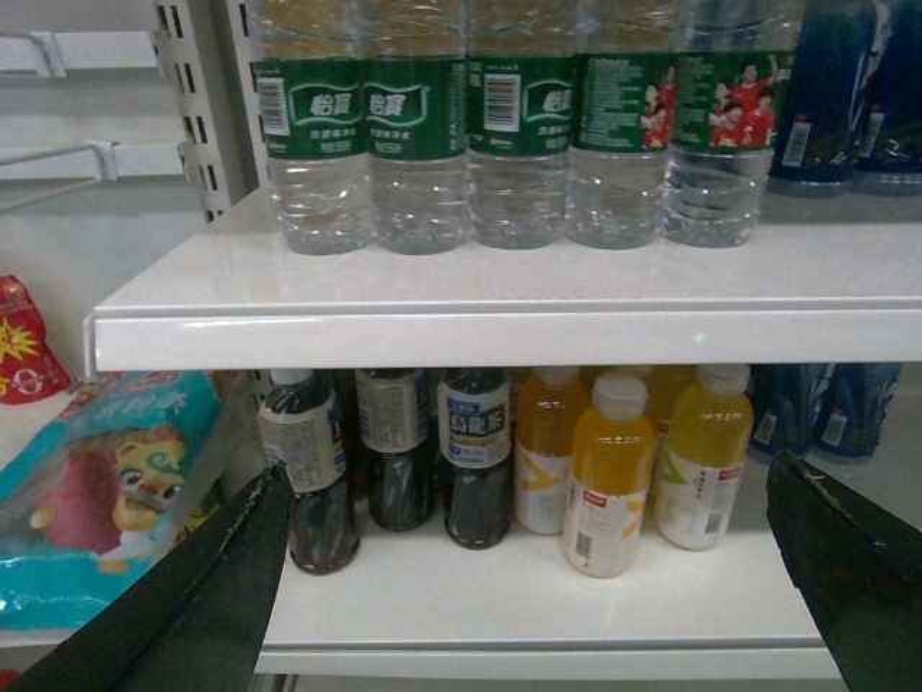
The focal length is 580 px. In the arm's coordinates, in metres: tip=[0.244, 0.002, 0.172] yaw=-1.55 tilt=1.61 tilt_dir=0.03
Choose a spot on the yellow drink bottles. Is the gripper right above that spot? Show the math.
Yellow drink bottles: pixel (611, 469)
Spot straight below the gripper: below the image
Gap right in the image ≈ 0.096 m
Gap up in the image ≈ 0.279 m
Image right, in the arm's axes = (cos(yaw), sin(yaw)) = (cos(-1.55), sin(-1.55)) = (0.021, -1.000)
Image up, in the arm's axes = (-sin(yaw), cos(yaw)) = (1.000, 0.021)
Move = gap right × image right + gap up × image up = 0.096 × (0.021, -1.000) + 0.279 × (1.000, 0.021) = (0.281, -0.090) m
Goal = tip + move = (0.244, 0.002) + (0.281, -0.090) = (0.525, -0.088) m
Length of the move = √(0.281² + (-0.090)²) = 0.295 m
Lined up (within 0.02 m)? 0.295 ≥ 0.02, so no
